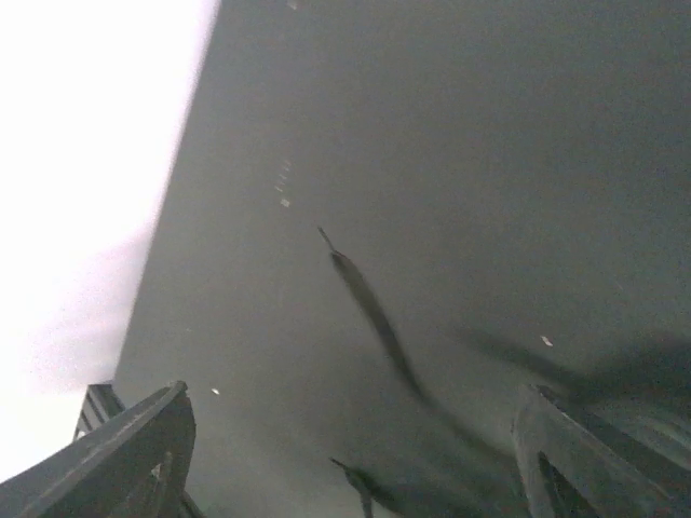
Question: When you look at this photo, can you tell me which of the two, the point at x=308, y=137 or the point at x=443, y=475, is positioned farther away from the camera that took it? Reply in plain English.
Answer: Given the point at x=308, y=137 and the point at x=443, y=475, the farther one from the lens is the point at x=308, y=137.

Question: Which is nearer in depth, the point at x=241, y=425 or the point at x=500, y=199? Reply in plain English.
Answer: For the point at x=241, y=425 versus the point at x=500, y=199, closer to the camera is the point at x=500, y=199.

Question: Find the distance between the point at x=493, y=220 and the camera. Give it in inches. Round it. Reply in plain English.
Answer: From where the picture was taken, the point at x=493, y=220 is about 10 inches away.

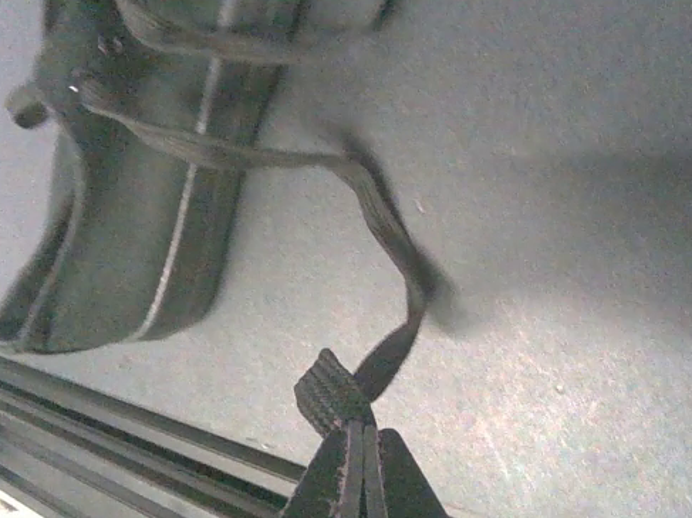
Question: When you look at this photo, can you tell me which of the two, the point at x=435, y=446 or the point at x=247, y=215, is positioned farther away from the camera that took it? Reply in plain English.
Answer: Given the point at x=435, y=446 and the point at x=247, y=215, the farther one from the lens is the point at x=247, y=215.

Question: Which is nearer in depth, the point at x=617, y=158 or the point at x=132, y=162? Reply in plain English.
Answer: For the point at x=617, y=158 versus the point at x=132, y=162, closer to the camera is the point at x=617, y=158.

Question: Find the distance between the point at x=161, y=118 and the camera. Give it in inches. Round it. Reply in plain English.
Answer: From where the picture was taken, the point at x=161, y=118 is about 8 inches away.

